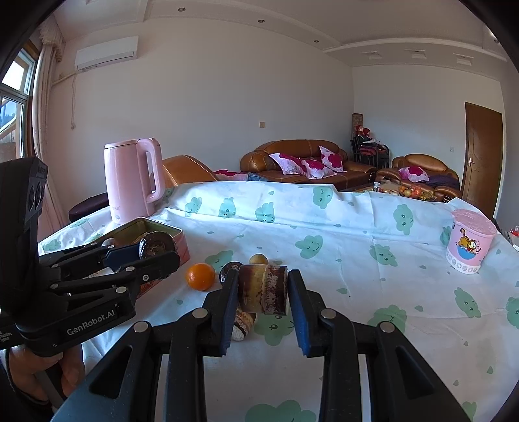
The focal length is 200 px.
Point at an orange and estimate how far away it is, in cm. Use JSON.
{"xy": [200, 274], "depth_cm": 22.7}
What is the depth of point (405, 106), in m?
2.643
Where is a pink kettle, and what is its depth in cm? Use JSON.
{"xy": [132, 198], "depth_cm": 43.1}
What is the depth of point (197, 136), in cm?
218.6
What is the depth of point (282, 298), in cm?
10.6
